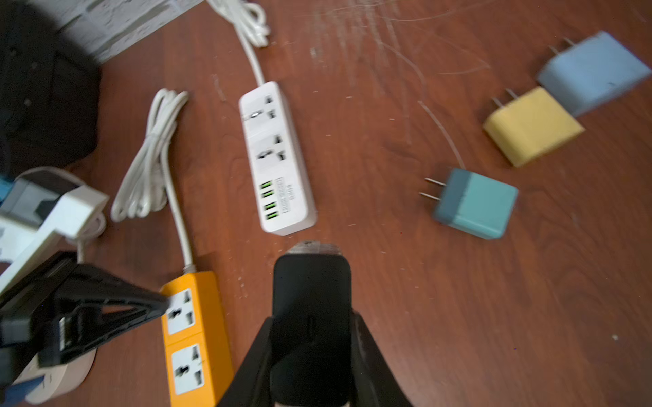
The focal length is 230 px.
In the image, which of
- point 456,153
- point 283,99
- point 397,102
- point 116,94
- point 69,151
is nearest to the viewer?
point 456,153

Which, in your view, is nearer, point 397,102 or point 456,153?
point 456,153

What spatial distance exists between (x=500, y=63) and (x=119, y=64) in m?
0.60

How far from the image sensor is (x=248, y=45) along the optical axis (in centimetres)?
29.9

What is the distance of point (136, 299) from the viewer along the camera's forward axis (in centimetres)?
21.3

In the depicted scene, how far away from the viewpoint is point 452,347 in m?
0.18

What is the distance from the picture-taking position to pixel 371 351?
0.07 metres

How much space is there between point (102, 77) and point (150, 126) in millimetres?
245

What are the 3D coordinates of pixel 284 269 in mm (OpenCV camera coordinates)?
(-12, 23, 83)

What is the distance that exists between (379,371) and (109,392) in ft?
1.24

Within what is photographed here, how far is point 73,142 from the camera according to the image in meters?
0.36

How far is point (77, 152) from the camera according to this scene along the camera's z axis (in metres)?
0.37

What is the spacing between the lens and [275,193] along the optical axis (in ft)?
0.74

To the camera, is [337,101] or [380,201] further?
[337,101]

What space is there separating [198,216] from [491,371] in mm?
321

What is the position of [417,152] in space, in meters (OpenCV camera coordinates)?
(0.097, -0.045, 0.222)

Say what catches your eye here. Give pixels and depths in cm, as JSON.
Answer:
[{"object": "black plug", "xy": [312, 282], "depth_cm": 8.2}]

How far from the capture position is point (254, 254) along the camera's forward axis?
253 millimetres
